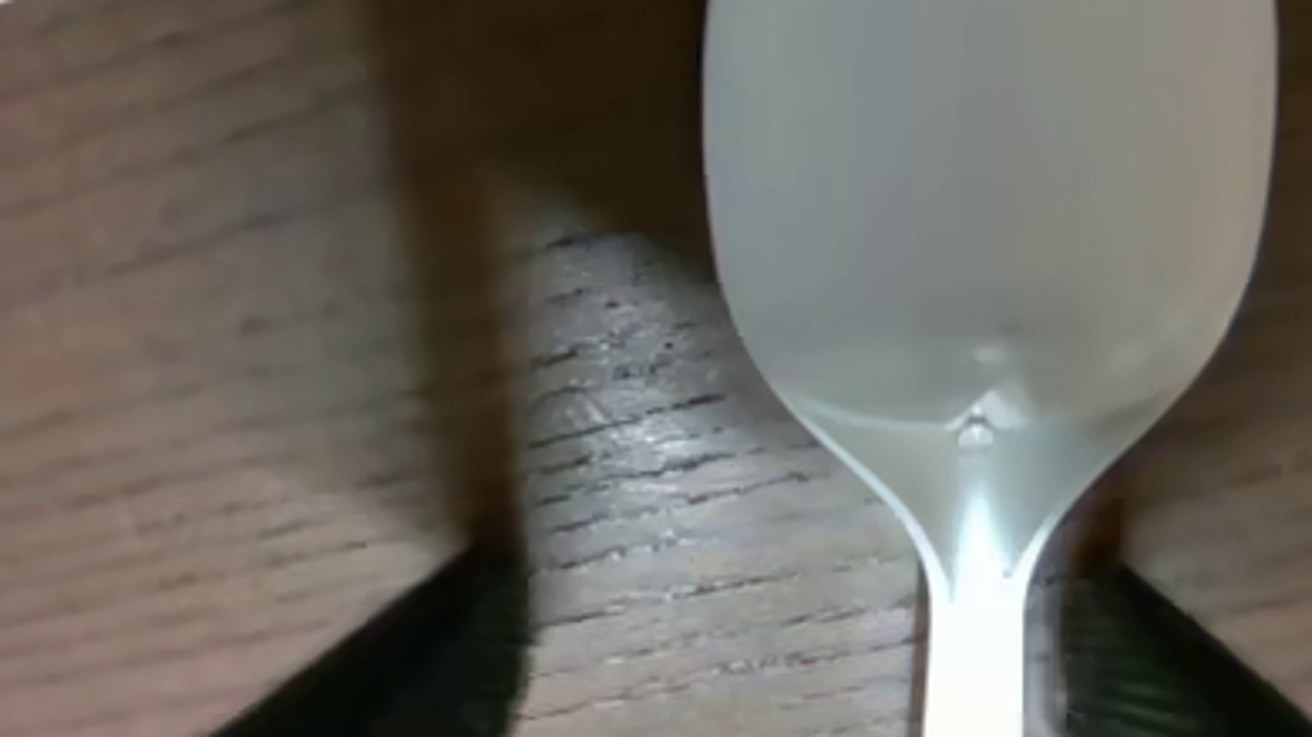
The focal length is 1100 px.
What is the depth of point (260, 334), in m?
0.084
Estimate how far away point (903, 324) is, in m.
0.074
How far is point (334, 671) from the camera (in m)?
0.070
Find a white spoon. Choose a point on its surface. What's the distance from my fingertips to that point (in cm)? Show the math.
Where the fingertips would meet: at (785, 639), depth ≈ 9.5 cm
White spoon: at (994, 8), depth ≈ 6.5 cm
Forward = object depth − fingertip depth = 6.5 − 9.5 = -3.0 cm
Right of the fingertips ≈ 1.3 cm
Down from the fingertips ≈ -4.9 cm
Straight-line distance = √(forward² + right² + down²) = √((-3.0)² + 1.3² + (-4.9)²) = 5.9 cm
